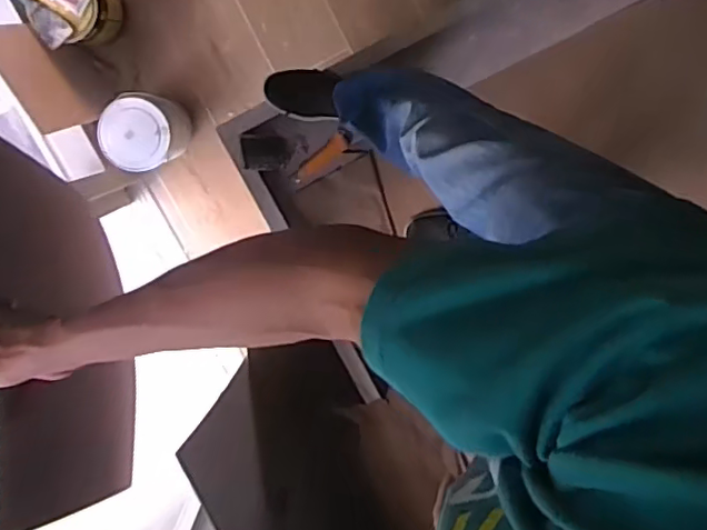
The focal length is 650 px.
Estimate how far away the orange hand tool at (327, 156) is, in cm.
136.3
